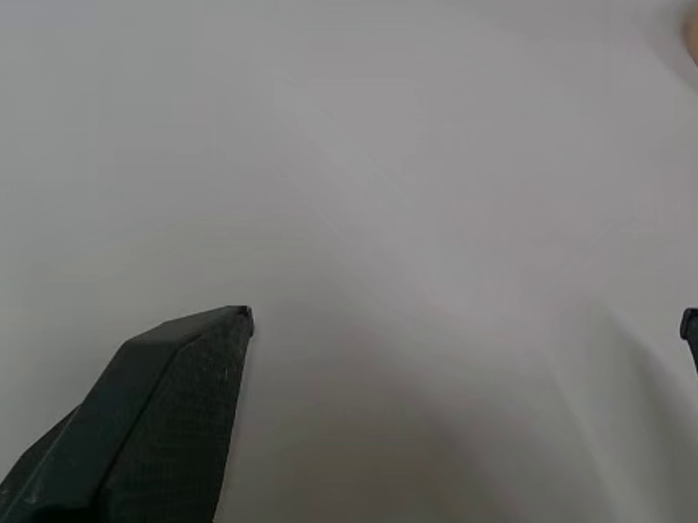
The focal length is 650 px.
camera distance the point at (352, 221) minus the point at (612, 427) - 3 cm
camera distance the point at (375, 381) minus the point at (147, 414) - 5 cm
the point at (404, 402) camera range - 11 cm
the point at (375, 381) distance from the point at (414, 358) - 1 cm
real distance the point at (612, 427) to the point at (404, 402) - 4 cm
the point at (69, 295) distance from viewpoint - 12 cm
